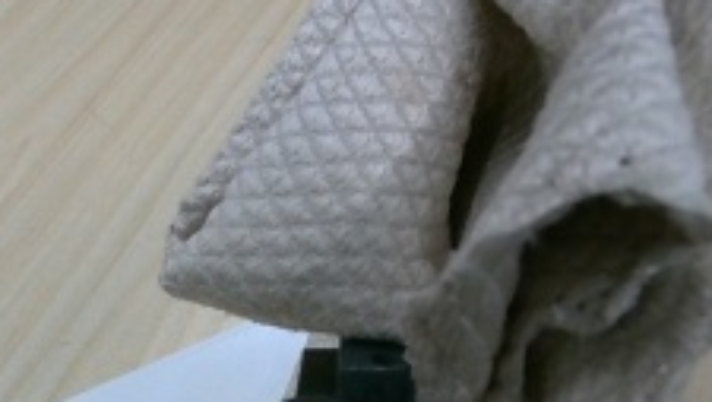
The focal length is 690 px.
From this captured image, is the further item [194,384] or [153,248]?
[153,248]

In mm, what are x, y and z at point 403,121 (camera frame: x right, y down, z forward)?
(6, -9, 81)

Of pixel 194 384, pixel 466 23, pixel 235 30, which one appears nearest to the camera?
pixel 466 23

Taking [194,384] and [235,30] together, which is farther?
[235,30]

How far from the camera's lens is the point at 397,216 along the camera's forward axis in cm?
8.1

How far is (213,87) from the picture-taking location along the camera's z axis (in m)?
0.28

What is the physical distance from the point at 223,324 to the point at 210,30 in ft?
0.44

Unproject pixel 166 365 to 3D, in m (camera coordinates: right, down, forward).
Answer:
(-0.054, 0.047, 0.192)

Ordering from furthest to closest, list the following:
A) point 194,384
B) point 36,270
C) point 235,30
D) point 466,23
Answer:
1. point 235,30
2. point 36,270
3. point 194,384
4. point 466,23

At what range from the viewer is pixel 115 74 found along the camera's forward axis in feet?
0.92

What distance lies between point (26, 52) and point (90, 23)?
0.091 feet

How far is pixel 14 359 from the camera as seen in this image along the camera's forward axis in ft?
0.69

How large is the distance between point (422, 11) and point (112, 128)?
207mm

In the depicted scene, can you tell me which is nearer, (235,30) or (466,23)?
(466,23)

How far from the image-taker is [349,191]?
0.267ft

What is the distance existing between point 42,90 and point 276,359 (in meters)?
0.15

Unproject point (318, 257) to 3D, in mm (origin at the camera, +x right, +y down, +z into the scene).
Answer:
(-5, 7, 83)

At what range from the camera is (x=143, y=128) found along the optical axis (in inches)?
10.36

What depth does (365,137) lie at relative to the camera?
81 millimetres

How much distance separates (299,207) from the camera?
83 millimetres

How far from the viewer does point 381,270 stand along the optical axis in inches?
3.22

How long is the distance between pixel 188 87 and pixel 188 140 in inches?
1.06

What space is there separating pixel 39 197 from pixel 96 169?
0.02 meters
